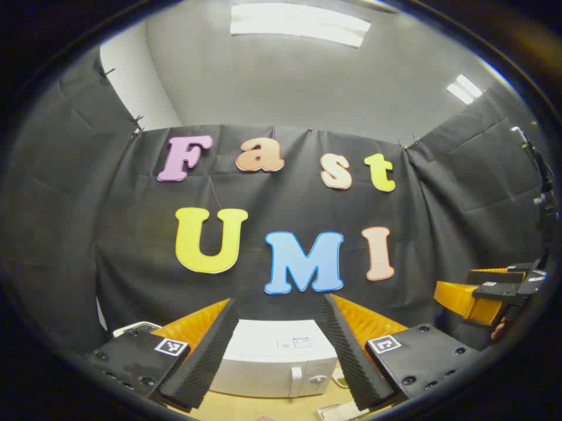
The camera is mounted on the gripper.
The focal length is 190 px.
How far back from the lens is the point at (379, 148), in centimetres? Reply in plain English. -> Looking through the camera, the point at (379, 148) is about 109.4 cm away.
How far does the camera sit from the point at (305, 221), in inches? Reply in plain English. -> The depth of the point at (305, 221) is 34.2 in.
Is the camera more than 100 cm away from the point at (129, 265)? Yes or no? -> No.
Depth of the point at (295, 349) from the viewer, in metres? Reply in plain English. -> Measured from the camera, the point at (295, 349) is 0.351 m away.
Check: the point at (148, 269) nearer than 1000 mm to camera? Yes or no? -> Yes.
